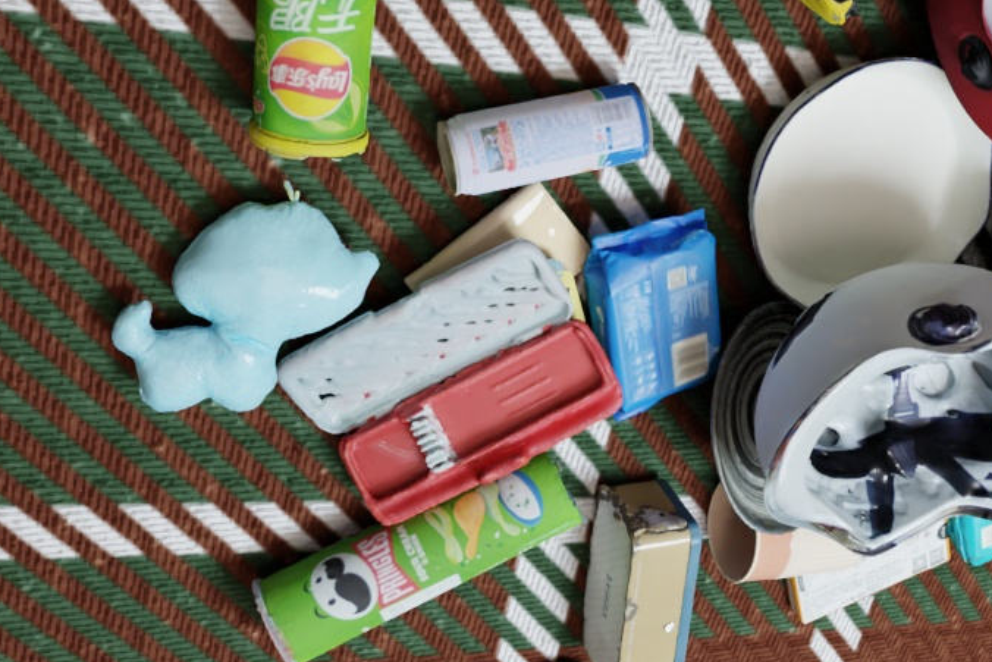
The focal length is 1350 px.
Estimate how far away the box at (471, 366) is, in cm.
93.0
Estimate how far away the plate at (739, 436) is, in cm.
103.7
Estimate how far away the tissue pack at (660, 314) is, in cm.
97.6
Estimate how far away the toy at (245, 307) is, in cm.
86.3
